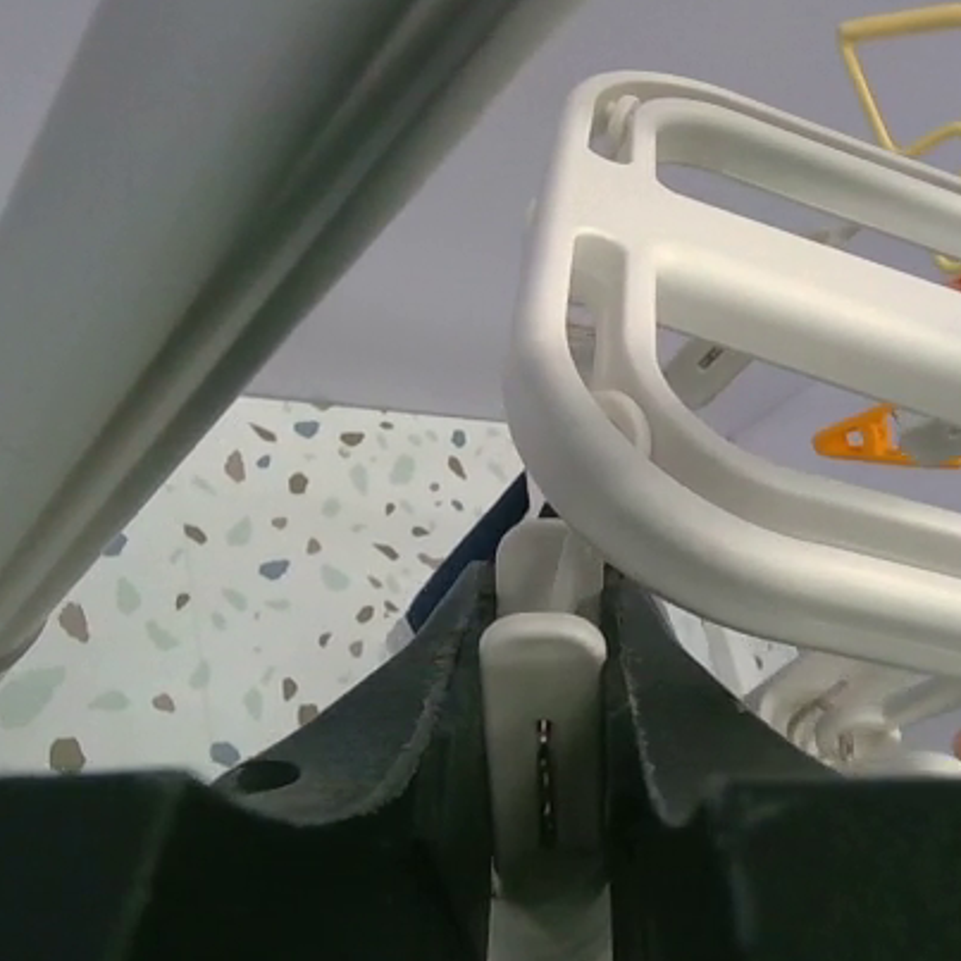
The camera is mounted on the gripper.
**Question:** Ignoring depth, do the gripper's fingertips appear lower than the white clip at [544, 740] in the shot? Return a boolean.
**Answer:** False

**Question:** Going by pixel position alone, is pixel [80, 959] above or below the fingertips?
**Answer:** Below

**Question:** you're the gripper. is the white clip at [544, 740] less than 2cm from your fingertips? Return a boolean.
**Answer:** False

